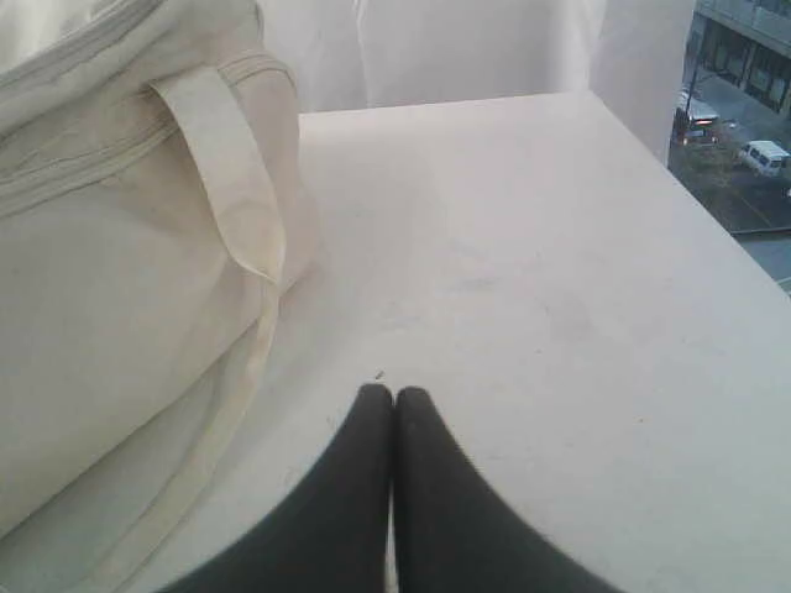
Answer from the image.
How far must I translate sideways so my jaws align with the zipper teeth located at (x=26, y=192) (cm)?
left: 15.3
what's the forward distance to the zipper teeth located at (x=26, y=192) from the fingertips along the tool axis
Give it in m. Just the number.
0.155
